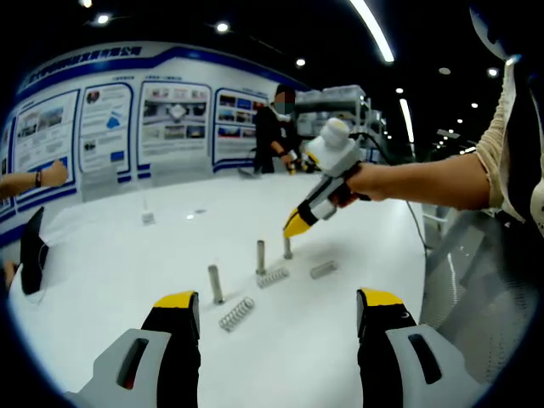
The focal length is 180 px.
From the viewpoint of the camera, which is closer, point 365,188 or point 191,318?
point 191,318

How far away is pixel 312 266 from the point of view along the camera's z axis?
0.297m

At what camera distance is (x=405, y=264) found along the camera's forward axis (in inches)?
11.11

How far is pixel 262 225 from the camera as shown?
456 mm

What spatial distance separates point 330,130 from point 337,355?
278mm

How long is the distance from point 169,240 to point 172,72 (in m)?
2.231

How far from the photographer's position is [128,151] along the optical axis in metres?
1.406

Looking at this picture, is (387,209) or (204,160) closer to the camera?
(387,209)

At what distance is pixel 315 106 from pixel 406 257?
2771mm

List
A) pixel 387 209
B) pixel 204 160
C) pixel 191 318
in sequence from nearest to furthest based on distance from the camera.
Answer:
1. pixel 191 318
2. pixel 387 209
3. pixel 204 160

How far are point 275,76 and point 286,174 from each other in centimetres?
219.0

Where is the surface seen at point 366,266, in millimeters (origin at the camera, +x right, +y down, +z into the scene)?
(171, 108, 291)

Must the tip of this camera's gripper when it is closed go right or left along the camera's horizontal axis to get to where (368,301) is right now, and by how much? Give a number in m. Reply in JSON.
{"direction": "right", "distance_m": 0.051}

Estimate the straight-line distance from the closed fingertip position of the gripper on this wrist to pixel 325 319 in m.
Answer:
0.121

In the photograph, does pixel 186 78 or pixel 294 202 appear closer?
pixel 294 202

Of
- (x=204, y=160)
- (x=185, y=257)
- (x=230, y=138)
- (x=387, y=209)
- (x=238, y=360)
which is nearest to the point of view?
(x=238, y=360)

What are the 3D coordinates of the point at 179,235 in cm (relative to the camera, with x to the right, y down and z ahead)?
(-22.1, 6.2, 37.6)

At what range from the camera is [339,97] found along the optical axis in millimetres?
1999

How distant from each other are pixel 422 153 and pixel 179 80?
4.920 metres

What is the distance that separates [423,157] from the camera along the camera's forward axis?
3.071 meters

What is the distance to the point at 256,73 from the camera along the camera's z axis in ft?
7.192

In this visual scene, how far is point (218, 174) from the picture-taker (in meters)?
2.312

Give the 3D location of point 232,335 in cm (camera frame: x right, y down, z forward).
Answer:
(-4.7, 14.0, 16.0)

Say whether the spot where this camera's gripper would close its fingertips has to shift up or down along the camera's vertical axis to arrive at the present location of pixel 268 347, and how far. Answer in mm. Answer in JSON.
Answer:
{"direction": "down", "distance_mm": 87}

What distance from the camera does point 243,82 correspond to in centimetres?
212.2

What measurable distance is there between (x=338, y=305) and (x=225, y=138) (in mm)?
2410

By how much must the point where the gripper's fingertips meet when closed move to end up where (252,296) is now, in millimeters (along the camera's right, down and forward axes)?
(-33, 61, 109)
